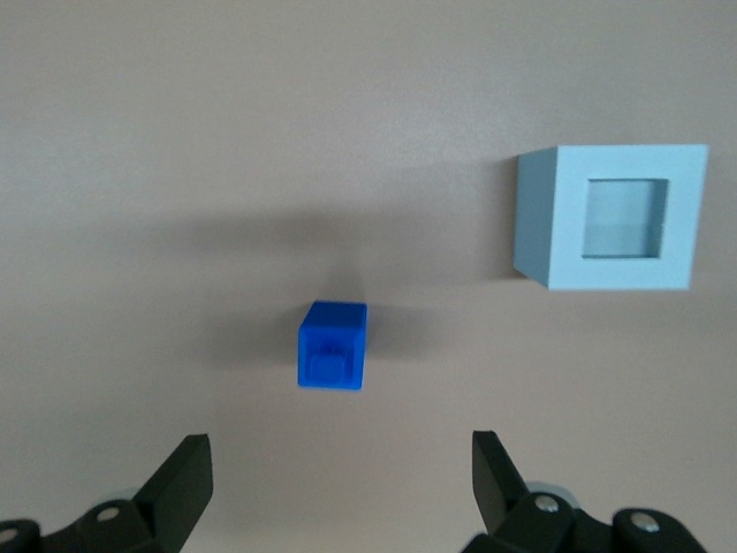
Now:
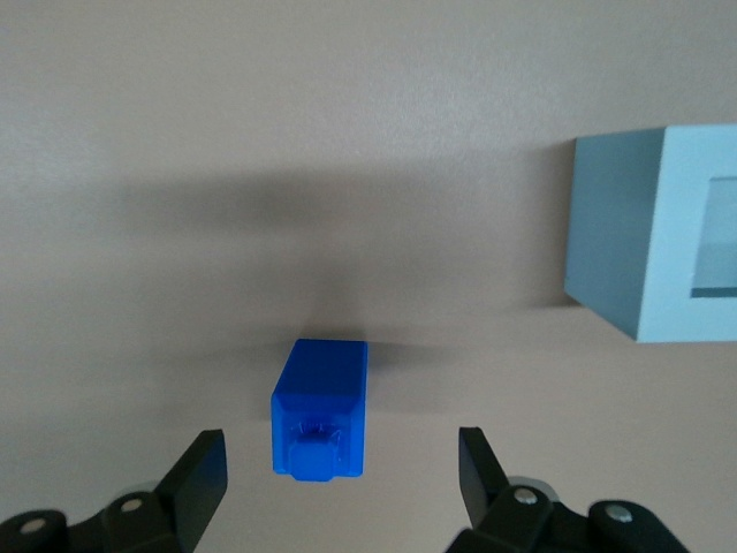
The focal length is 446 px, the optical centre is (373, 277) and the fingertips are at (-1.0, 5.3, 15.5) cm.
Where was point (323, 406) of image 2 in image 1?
[335, 334]
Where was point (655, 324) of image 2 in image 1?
[559, 276]
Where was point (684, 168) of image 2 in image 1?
[571, 174]
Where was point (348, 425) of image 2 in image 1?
[352, 348]
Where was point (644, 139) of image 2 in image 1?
[549, 155]
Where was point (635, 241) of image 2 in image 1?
[545, 222]
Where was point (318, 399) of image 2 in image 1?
[331, 330]
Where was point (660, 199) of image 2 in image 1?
[557, 194]
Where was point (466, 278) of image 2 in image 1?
[441, 256]
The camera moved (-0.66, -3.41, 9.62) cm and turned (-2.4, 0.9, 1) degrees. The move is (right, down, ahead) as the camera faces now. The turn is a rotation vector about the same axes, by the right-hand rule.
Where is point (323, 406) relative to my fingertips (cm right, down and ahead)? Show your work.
Match in image 1: (335, 334)
Lens distortion: small
Without the rotation = (335, 334) rotated by (2.4, -0.9, -1) degrees = (329, 316)
Shift in y = 316 - 406 = -90 px
Pixels from centre = 316 - 277 = 39 px
Depth = (focal length * move down - pixels from centre * move ahead) / shift = (446 * (-3.41) - 39 * 9.62) / (-90) = (-1520.86 - 375.18) / (-90) = -1896.04 / (-90) = 21.1 cm
Right of the camera = (x - centre x) * depth / focal length = (323 - 373) * 21.1 / 446 = -2.4 cm
Down from the camera = (y - centre y) * depth / focal length = (406 - 277) * 21.1 / 446 = 6.1 cm
Offset = (right, down, depth) - fingertips = (-2.4, 6.1, 21.1) - (-1.0, 5.3, 15.5) = (-1.4, 0.8, 5.6) cm
If I closed now, would that point be between the fingertips? no
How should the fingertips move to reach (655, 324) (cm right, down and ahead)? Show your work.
Match in image 1: (559, 276)
Lens distortion: small
Without the rotation = (559, 276) rotated by (2.4, -0.9, -1) degrees = (551, 254)
Shift in x = 551 - 655 = -104 px
Pixels from centre = 551 - 373 = 178 px
Depth = (focal length * move right - pixels from centre * move ahead) / shift = (446 * (-0.66) - 178 * 9.62) / (-104) = (-294.36 - 1712.36) / (-104) = -2006.72 / (-104) = 19.3 cm
Right of the camera ~ 12.4 cm
Down from the camera ~ 2.1 cm
Offset = (right, down, depth) - fingertips = (12.4, 2.1, 19.3) - (-1.0, 5.3, 15.5) = (13.4, -3.2, 3.8) cm
If I closed now, would that point be between the fingertips? no
